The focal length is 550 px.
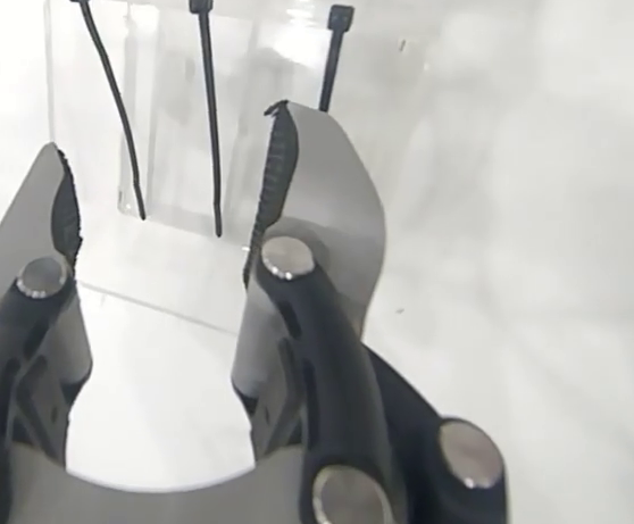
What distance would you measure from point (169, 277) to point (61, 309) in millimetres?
121

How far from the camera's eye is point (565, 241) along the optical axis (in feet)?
0.568

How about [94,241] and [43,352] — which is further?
[94,241]

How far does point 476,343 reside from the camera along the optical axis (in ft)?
0.647

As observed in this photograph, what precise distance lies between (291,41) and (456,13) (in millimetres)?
42

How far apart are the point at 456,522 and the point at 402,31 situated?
0.376 ft

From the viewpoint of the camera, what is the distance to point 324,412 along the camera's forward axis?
0.246ft

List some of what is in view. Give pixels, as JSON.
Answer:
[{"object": "clear stand", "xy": [405, 52]}]

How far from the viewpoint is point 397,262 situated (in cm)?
18.4

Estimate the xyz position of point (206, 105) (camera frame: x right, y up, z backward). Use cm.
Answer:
(-3.3, 5.0, -15.9)

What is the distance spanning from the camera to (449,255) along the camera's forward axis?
18.0 cm

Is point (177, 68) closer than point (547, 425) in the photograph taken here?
Yes

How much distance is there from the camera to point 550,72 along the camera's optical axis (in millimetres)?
146

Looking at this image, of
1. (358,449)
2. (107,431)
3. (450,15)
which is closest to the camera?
(358,449)

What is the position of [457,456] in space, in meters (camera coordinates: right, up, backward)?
(0.017, -0.024, -0.080)

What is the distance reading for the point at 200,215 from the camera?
0.183 meters

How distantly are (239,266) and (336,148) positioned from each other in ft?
0.297

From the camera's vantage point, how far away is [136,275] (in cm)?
20.2
